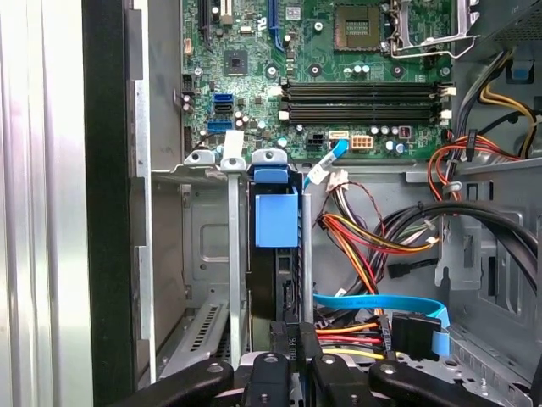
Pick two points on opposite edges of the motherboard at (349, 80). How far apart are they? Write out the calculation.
Actual size: about 24.2 cm
Edge pixels: (182, 80), (450, 80)
Size in the image = 450 - 182 = 268 px
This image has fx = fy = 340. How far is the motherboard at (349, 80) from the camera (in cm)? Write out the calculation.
Distance = focal length * actual size / size in the image = 340 * 24.2 / 268 = 30.7 cm
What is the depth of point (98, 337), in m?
0.15
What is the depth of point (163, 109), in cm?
25.7
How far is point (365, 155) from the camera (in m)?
0.31
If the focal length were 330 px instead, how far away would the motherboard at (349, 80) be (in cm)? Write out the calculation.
Distance = focal length * actual size / size in the image = 330 * 24.2 / 268 = 29.8 cm
